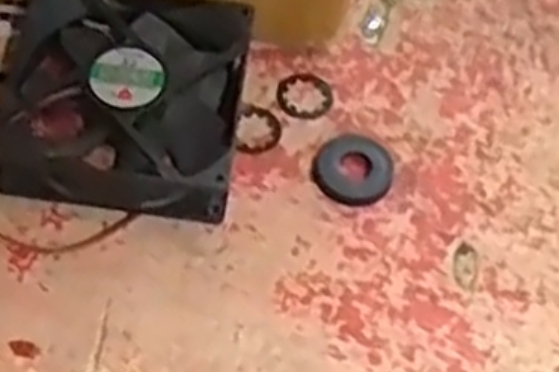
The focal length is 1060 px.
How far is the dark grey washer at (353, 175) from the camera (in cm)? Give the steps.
Opposite edges: (310, 169), (394, 169)
True span ≈ 3.3 cm
Span in pixels = 394 - 310 = 84 px
Distance = focal length * true span / span in pixels = 1060 * 3.3 / 84 = 41.6 cm
